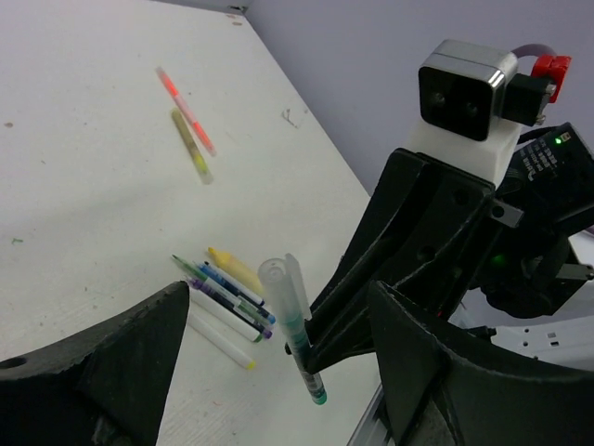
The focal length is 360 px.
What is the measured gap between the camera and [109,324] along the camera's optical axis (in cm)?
9.5

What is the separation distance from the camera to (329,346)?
0.166 meters

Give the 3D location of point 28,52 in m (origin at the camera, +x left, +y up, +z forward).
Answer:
(0.306, 0.193, 0.400)

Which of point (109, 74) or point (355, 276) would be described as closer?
point (355, 276)

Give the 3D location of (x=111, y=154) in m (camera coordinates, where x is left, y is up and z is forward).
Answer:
(0.217, 0.081, 0.409)

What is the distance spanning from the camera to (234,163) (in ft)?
1.749

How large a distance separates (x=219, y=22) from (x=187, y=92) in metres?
0.246

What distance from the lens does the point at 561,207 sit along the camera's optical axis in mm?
225

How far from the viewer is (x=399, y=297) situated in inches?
4.73

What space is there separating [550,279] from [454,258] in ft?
0.426

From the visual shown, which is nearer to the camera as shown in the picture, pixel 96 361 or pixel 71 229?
pixel 96 361

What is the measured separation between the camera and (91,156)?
391 millimetres

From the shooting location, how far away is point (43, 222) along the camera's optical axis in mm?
330

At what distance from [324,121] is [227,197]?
15.82 inches

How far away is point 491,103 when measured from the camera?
16.4 cm

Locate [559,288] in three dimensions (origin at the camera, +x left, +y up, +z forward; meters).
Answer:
(-0.197, -0.048, 0.275)

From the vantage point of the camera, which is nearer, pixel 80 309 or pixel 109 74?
pixel 80 309

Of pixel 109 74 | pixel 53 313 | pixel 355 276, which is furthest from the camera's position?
pixel 109 74

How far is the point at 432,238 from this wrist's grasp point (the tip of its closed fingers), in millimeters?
80

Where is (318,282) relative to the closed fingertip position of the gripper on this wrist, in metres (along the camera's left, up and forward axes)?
(-0.032, -0.058, 0.383)

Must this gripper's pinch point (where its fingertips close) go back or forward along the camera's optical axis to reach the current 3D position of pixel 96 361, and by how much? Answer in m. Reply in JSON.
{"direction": "back", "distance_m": 0.072}

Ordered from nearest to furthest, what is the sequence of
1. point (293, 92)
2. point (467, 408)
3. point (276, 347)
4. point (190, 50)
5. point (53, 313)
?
1. point (467, 408)
2. point (53, 313)
3. point (276, 347)
4. point (190, 50)
5. point (293, 92)

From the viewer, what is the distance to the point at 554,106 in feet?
1.919

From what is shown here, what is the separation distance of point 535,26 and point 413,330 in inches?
26.46

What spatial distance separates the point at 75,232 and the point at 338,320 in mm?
294

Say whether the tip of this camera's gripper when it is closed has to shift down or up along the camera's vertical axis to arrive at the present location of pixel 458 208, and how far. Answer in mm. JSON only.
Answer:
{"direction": "up", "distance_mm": 33}

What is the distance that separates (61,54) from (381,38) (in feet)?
1.757
